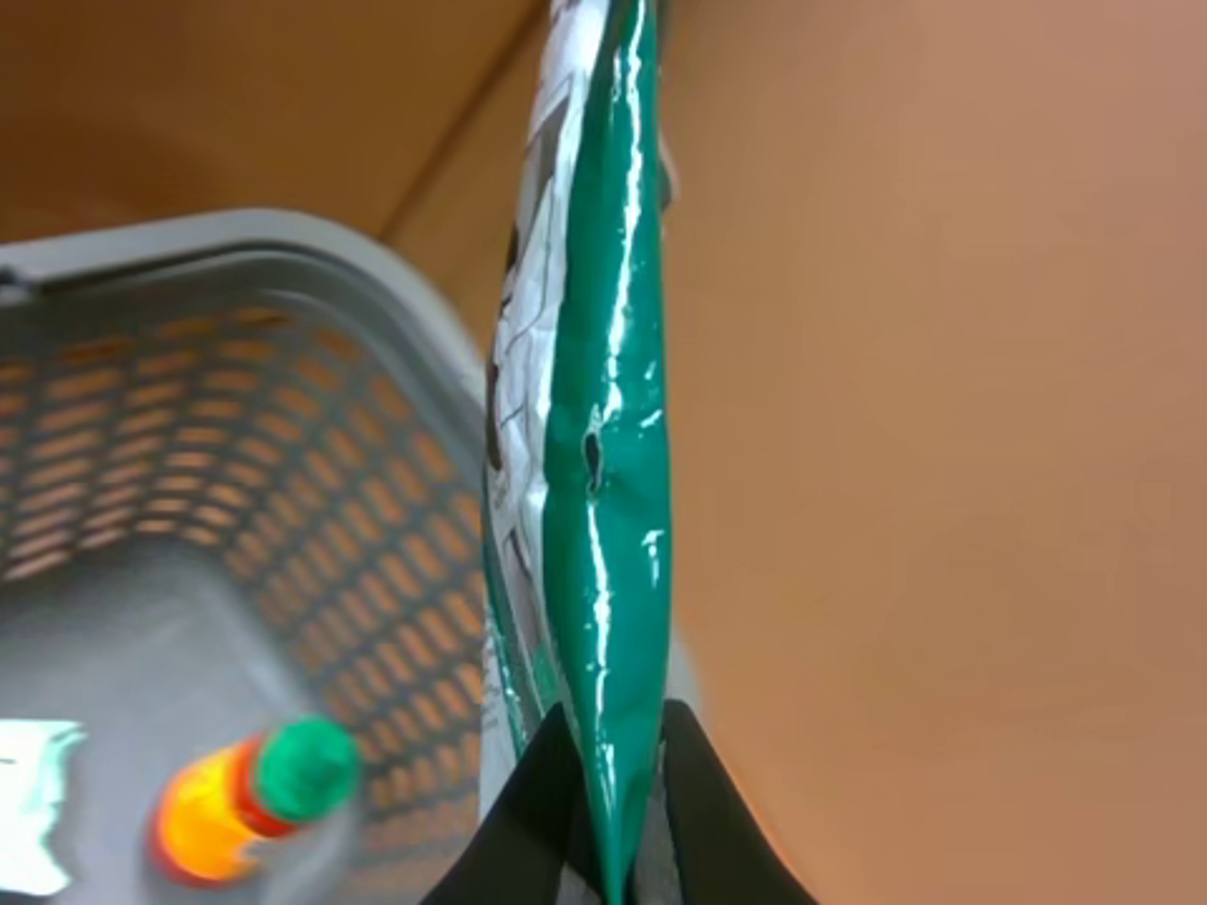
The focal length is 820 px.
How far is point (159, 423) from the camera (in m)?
0.383
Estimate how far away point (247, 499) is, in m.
0.452
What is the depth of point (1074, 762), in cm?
56.5
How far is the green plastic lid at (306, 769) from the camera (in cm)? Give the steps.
True size ≈ 4.1 cm
Edge pixels: (254, 787), (356, 753)
Size in pixels = sqrt((356 - 254)^2 + (787 - 753)^2) = 108 px
Depth = focal length * true size / size in pixels = 820 * 4.1 / 108 = 31.1 cm
